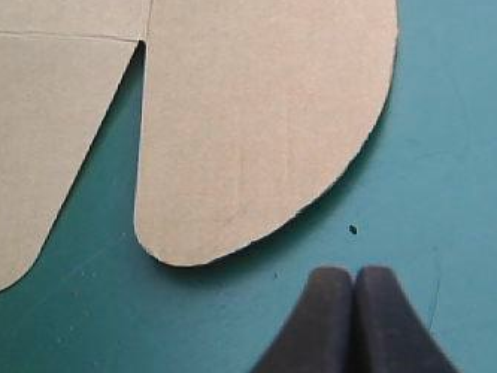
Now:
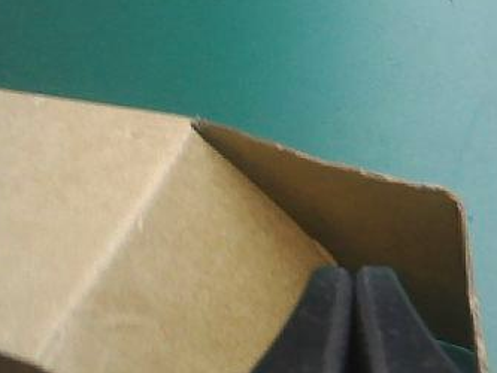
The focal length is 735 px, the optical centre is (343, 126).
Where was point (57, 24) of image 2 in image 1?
out of view
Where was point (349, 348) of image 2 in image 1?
on the gripper
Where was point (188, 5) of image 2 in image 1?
out of view
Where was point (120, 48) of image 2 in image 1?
out of view
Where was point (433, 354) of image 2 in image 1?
on the gripper
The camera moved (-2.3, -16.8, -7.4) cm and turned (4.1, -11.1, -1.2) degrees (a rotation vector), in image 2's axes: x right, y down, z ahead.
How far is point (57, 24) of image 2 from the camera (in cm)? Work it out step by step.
Same point in image 1: out of view, so can't triangulate
Depth by eye ≈ 57.9 cm
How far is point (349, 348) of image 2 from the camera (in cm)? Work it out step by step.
Same point in image 1: it moves with the camera, so can't triangulate
Depth by eye ≈ 10.0 cm
